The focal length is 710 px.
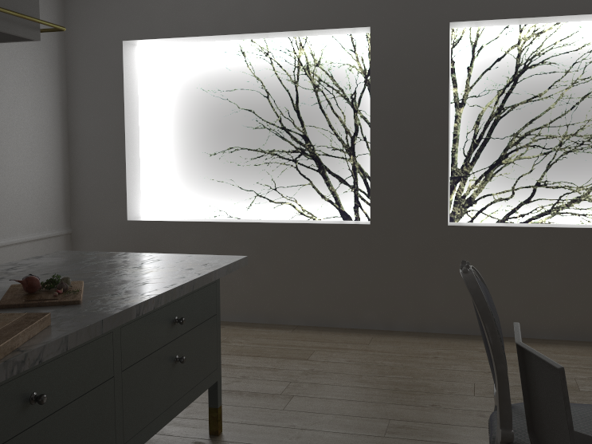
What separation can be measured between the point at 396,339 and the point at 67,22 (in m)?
3.17

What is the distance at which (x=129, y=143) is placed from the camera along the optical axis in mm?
5029

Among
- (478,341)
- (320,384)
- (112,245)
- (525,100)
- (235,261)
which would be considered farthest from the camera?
(112,245)

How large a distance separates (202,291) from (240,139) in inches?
104

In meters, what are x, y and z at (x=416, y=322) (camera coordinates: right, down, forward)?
(0.78, 0.65, 4.57)

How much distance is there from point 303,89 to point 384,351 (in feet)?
6.50

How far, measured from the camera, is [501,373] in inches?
72.9

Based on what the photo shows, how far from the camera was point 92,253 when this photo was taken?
301 cm

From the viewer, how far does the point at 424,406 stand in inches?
126

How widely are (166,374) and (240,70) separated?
3.19 m

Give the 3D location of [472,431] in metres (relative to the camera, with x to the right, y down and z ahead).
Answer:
(0.72, 0.86, 2.91)

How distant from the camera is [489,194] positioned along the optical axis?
188 inches

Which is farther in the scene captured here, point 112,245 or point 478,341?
point 112,245

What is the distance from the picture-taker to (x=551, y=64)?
4.61 meters

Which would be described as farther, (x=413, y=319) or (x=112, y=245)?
(x=112, y=245)

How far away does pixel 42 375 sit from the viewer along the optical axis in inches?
66.7

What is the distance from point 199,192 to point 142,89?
2.96 feet

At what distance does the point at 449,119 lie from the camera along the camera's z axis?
4.52 metres

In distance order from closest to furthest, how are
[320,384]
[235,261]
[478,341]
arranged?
[235,261] < [320,384] < [478,341]

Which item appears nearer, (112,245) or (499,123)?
(499,123)

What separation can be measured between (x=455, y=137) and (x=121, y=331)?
329 cm

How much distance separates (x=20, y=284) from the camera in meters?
2.23

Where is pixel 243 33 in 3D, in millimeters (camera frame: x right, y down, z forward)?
(-350, -1258, 4684)
